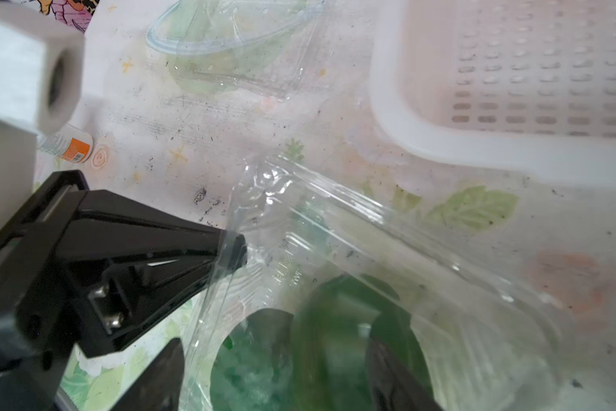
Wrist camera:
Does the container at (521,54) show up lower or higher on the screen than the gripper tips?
Higher
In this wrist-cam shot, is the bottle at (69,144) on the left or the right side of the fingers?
Left
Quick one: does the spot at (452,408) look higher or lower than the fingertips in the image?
Lower
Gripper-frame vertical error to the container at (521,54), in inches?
Up by 3 in
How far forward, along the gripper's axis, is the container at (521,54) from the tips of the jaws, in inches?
6 in
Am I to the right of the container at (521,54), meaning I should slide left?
No
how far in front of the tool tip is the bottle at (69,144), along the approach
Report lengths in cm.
27 cm
